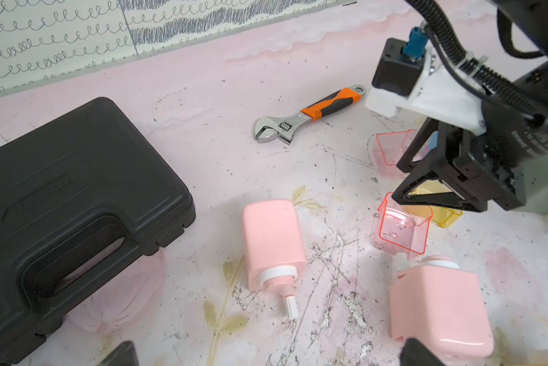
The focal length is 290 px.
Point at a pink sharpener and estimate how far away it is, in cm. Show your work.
Position in the image: (273, 237)
Endpoints: (246, 263), (305, 257)
Span in the image = √((305 - 246)² + (263 - 257)²) = 59 px
True span ≈ 5.2 cm
Distance = focal length · true span / span in the image = 290 · 5.2 / 59 = 25.6 cm
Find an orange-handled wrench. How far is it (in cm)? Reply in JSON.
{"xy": [308, 114], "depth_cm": 43.0}
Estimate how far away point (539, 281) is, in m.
0.33
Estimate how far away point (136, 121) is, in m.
0.43
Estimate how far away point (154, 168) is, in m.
0.31
